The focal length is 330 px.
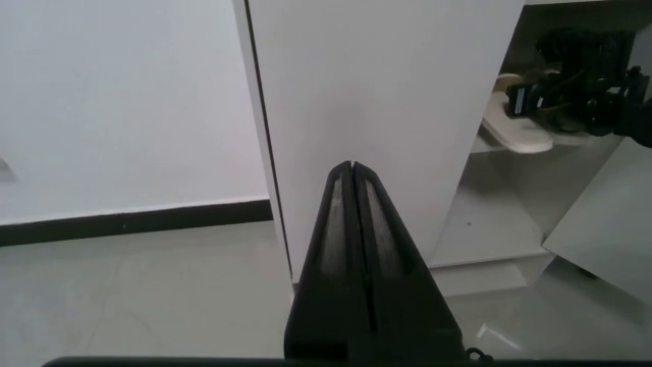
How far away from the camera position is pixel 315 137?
0.316m

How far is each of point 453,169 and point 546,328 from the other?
0.420 metres

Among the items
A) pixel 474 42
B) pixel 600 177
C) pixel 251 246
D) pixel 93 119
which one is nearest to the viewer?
pixel 474 42

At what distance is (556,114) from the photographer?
358 mm

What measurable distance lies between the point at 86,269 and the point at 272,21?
661 millimetres

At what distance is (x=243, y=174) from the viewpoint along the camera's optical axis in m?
0.638

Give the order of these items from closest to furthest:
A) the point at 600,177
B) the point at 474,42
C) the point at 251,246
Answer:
the point at 474,42 → the point at 600,177 → the point at 251,246

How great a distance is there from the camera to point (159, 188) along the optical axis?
63.7 centimetres

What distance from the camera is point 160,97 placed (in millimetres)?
523

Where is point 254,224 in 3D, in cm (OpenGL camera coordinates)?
(-14.8, -8.2, -70.3)

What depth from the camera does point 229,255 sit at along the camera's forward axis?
0.666 metres

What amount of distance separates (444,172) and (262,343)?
1.367ft

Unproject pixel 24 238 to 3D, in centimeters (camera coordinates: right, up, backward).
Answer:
(-60.6, -10.6, -66.9)

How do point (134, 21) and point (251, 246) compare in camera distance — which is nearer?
point (134, 21)

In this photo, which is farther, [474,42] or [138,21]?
[138,21]

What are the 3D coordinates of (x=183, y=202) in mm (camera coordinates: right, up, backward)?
(-280, -32, -664)

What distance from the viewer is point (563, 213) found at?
19.08 inches

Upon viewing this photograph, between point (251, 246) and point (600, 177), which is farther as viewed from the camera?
point (251, 246)

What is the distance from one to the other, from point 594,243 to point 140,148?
72.9 cm

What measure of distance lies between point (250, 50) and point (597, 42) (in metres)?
0.328

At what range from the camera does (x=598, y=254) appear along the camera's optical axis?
47.3cm

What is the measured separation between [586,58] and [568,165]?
0.635 feet

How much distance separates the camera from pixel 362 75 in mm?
281
